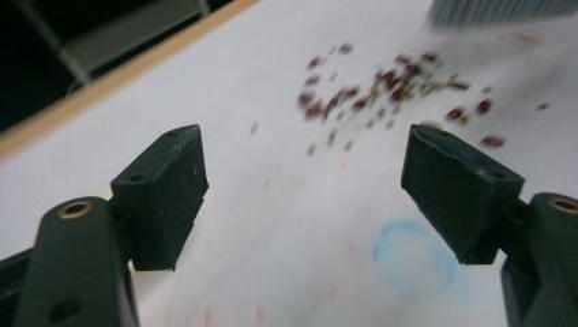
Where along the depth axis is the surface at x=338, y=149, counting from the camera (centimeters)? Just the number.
24.9
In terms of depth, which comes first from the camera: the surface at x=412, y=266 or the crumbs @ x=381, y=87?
surface at x=412, y=266
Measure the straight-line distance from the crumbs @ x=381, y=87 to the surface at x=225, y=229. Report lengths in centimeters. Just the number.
19.9
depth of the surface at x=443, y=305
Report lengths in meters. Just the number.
0.162
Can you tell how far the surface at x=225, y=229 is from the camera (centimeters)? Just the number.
21.8
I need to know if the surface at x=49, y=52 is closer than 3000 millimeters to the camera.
Yes.
